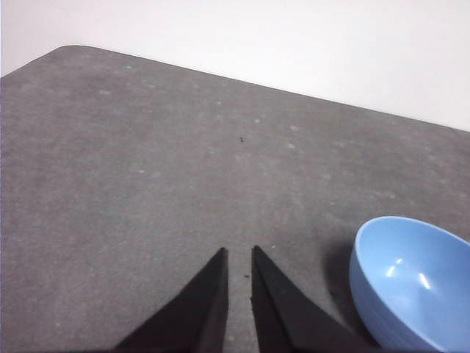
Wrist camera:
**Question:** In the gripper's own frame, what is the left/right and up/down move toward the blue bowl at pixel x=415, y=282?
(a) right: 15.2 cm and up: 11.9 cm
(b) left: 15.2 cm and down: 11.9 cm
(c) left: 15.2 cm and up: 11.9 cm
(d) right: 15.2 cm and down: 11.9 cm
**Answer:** (d) right: 15.2 cm and down: 11.9 cm

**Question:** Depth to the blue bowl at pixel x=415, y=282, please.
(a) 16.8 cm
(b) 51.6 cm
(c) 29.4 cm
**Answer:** (c) 29.4 cm

